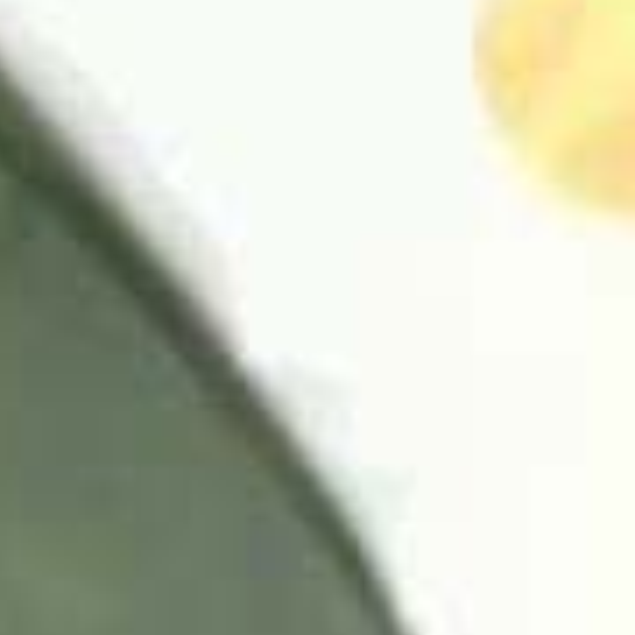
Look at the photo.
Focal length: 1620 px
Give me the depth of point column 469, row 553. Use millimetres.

229 mm.

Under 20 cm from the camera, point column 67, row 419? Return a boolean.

False

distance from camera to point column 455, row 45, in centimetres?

19.8 cm.

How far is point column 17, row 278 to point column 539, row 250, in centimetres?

7.8 cm.

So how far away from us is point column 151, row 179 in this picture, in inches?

8.7 in.

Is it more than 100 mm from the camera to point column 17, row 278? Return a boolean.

True

